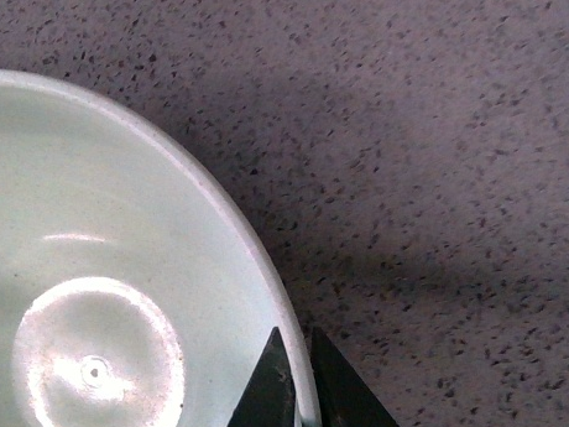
<question>depth from camera for point [162, 142]
A) 0.9 inches B) 1.7 inches C) 3.2 inches D) 5.9 inches</question>
<answer>C</answer>
<question>Say the depth of point [66, 423].
A) 5.2 inches B) 8.8 inches</question>
<answer>A</answer>
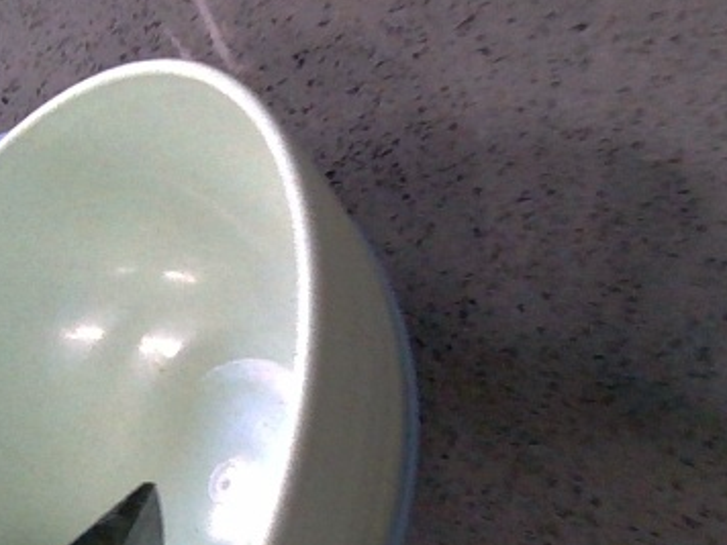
<question>depth from camera for point [562, 176]
A) 4.4 inches B) 8.0 inches</question>
<answer>B</answer>
<question>Say the depth of point [652, 399].
A) 7.1 inches B) 13.2 inches C) 24.3 inches</question>
<answer>A</answer>
